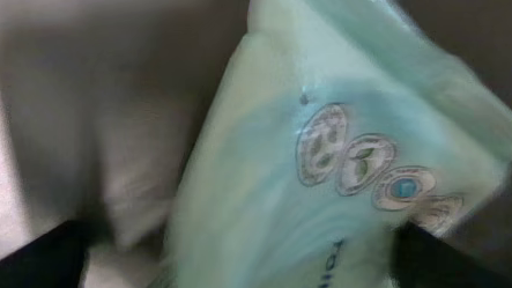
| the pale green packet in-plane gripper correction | Right by 1.0 in, up by 1.3 in |
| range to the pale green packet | 3.0 in |
